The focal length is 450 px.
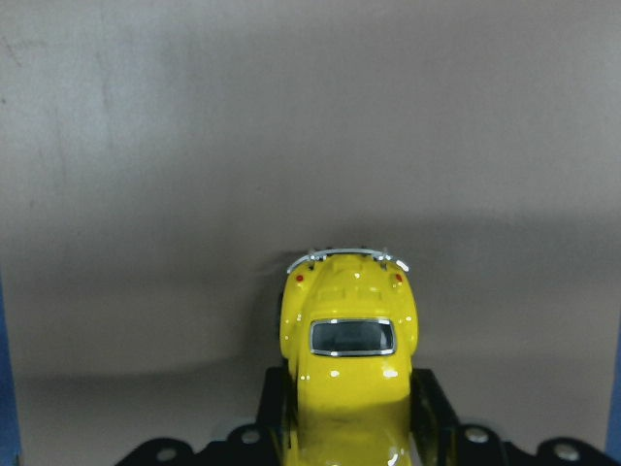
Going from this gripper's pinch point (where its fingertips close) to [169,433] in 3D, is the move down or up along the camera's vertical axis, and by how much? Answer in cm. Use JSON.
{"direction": "down", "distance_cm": 2.1}

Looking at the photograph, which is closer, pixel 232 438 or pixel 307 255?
pixel 232 438

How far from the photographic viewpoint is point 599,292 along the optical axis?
166 mm

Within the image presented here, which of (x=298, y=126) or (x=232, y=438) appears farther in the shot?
(x=298, y=126)

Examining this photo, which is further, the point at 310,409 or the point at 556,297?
the point at 556,297

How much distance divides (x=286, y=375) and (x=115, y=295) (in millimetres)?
74

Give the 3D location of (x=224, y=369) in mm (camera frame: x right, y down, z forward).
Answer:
(-34, 52, 173)

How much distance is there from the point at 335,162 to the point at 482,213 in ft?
0.184

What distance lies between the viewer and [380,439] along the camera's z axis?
0.111 metres

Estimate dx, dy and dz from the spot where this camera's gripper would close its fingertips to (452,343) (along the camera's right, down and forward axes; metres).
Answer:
(0.040, -0.017, 0.010)

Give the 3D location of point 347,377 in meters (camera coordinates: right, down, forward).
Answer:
(0.010, 0.041, 0.130)

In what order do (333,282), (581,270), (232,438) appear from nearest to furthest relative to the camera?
(232,438)
(333,282)
(581,270)

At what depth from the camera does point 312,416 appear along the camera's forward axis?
0.129m

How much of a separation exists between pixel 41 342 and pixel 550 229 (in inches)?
7.66

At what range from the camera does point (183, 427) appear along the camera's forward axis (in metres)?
0.177

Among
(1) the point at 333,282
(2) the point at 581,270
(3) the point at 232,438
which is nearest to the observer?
(3) the point at 232,438

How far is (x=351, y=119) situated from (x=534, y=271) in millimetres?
87

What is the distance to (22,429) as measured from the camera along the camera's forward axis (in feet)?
0.583

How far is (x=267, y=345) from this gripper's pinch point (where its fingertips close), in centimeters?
3.5

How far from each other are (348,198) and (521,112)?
2.62 inches

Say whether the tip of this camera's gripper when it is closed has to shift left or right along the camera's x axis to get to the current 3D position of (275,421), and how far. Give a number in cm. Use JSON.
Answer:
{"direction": "left", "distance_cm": 2.2}

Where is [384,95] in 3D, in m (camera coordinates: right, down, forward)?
(0.025, -0.048, 0.155)

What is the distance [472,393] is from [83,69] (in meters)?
0.184

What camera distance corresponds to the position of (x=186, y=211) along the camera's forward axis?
16.3 centimetres

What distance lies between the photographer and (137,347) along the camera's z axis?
17.1cm

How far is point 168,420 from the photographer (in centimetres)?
17.6

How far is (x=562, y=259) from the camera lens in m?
0.164
